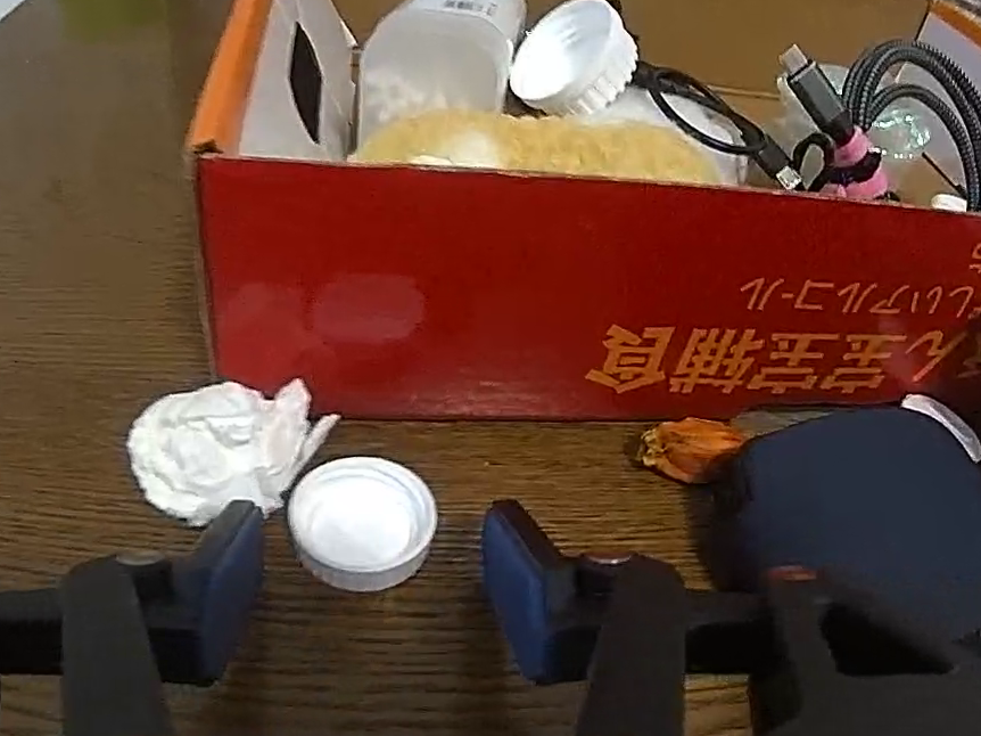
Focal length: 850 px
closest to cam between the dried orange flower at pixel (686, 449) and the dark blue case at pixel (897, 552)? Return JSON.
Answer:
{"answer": "dark blue case"}
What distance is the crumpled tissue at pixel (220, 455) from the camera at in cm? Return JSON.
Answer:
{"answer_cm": 17.5}
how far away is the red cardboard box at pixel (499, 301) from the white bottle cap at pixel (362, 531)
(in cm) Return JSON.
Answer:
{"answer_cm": 5.6}
